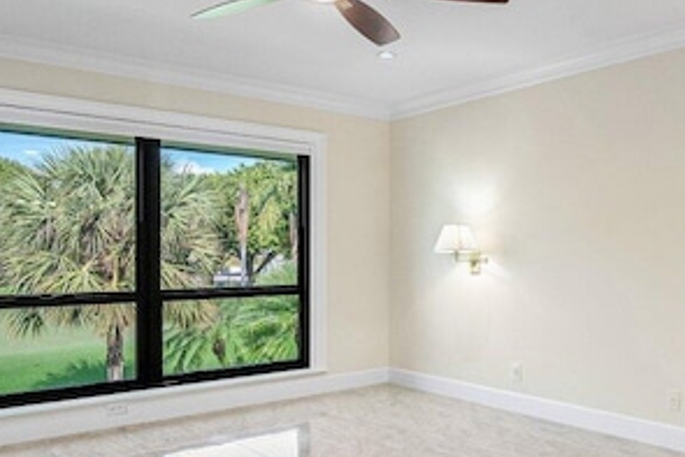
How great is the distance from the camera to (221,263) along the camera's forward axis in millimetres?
5792

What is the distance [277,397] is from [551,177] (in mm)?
2977

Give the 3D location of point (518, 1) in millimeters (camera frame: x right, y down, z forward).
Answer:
(1014, -1289, 3628)

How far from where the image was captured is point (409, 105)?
6130 mm

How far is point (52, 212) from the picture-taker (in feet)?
17.1

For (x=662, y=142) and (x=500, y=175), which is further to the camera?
(x=500, y=175)

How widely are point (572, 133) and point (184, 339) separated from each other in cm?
348

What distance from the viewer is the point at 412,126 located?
6181 mm

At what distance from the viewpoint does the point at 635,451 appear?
387 cm

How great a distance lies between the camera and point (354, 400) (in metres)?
5.70

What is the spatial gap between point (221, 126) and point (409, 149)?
5.57 ft

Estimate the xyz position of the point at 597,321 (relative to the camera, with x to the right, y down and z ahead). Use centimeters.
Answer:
(182, 66, 437)

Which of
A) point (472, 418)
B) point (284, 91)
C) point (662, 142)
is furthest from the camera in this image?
point (284, 91)

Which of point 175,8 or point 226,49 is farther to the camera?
point 226,49

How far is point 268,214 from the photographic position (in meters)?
6.03

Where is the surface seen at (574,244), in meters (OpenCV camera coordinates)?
(1.71, 0.12, 4.56)

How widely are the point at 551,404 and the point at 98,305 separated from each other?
346 cm

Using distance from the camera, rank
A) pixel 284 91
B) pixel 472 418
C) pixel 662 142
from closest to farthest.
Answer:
pixel 662 142, pixel 472 418, pixel 284 91

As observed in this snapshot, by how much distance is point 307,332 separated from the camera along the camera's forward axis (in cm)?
605

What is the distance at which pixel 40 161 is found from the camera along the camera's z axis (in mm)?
5193

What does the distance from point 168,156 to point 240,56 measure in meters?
1.06

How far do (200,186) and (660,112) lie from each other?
3.67 m

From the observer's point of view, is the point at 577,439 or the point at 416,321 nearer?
the point at 577,439
